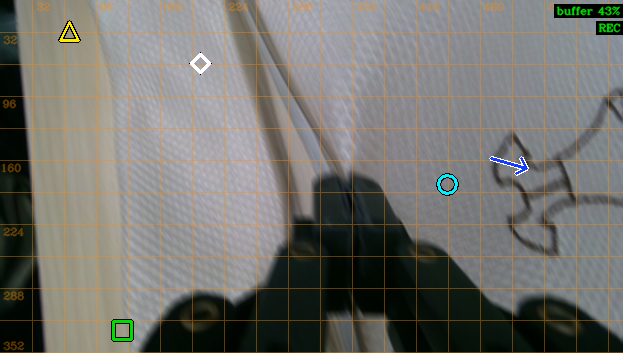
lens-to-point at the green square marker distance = 146mm
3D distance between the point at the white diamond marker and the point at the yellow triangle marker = 101mm
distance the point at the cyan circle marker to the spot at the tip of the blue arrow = 30mm
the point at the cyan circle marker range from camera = 118mm
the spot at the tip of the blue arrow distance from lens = 117mm
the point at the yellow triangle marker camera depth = 199mm
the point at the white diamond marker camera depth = 170mm
